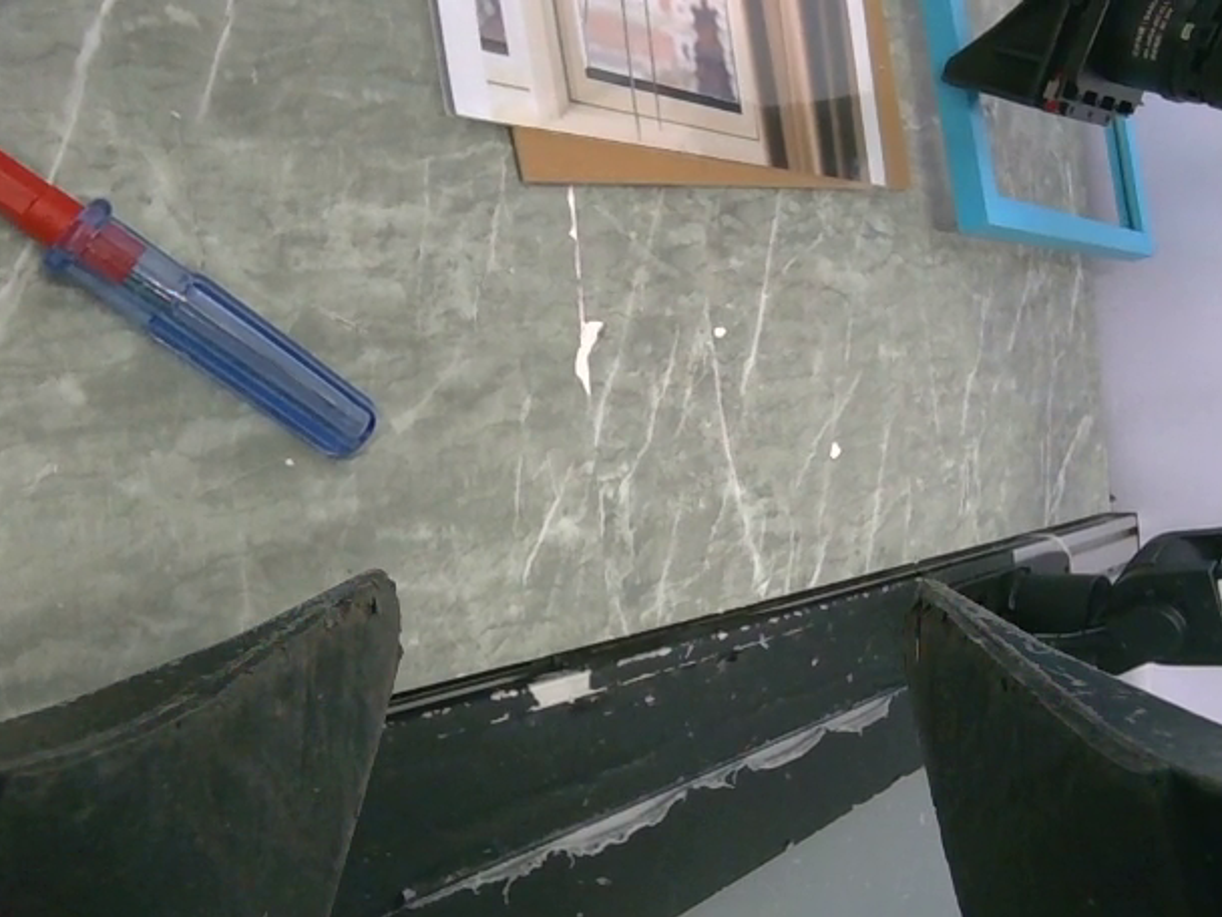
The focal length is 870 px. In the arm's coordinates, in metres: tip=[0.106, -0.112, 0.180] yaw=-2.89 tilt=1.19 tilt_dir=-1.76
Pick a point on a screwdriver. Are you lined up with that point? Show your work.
Screwdriver: pixel (101, 256)
Going straight down, the gripper lands at: (261, 581)
Error right in the image ≈ -0.053 m
Error up in the image ≈ 0.085 m
Image right, in the arm's axes = (cos(yaw), sin(yaw)) = (cos(-2.89), sin(-2.89)) = (-0.969, -0.249)
Image up, in the arm's axes = (-sin(yaw), cos(yaw)) = (0.249, -0.969)
Move = error right × image right + error up × image up = -0.053 × (-0.969, -0.249) + 0.085 × (0.249, -0.969) = (0.073, -0.069) m
Target = tip + move = (0.106, -0.112) + (0.073, -0.069) = (0.179, -0.181) m
Distance to move = √(0.073² + (-0.069)²) = 0.100 m
Lined up (within 0.02 m)? 0.100 ≥ 0.02, so no
